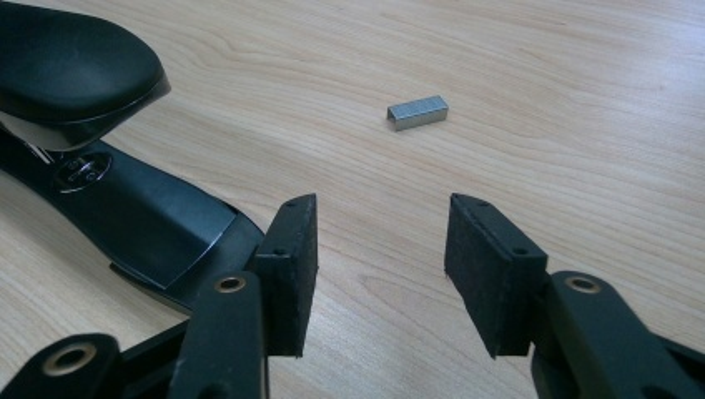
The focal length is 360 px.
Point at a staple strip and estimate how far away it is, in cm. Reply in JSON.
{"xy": [418, 113], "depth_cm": 21.2}
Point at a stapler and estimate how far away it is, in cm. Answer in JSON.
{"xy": [75, 75], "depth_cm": 8.1}
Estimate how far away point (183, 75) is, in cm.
25.1
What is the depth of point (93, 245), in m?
0.169
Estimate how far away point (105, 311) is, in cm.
14.9
